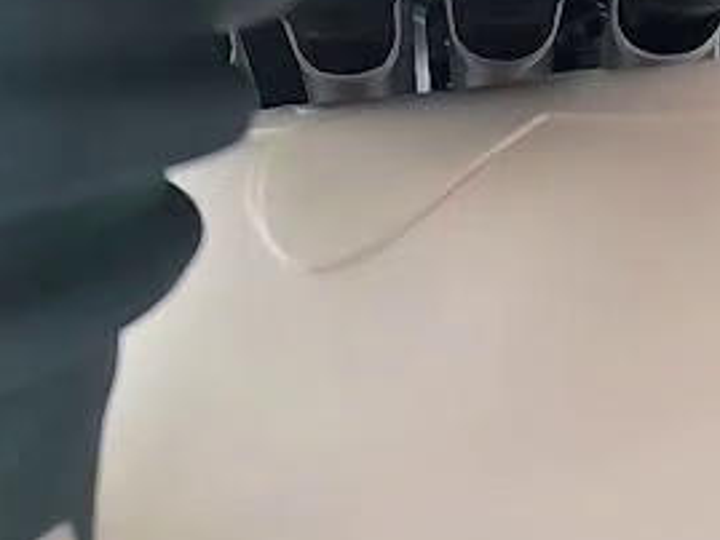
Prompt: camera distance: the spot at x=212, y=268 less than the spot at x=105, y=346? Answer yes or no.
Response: No

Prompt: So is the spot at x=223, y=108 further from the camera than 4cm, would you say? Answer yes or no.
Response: Yes

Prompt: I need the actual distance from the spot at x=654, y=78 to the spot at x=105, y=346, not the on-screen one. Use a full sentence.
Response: The distance separating the spot at x=654, y=78 and the spot at x=105, y=346 is roughly 6.6cm.

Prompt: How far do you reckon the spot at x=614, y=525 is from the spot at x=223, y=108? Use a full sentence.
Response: The actual distance between the spot at x=614, y=525 and the spot at x=223, y=108 is close to 5.3cm.

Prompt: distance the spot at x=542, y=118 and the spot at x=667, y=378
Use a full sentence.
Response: The segment joining the spot at x=542, y=118 and the spot at x=667, y=378 has a length of 3.2cm.

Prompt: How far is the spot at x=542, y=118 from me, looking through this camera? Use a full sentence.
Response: The z-distance from the camera to the spot at x=542, y=118 is 9.4cm.

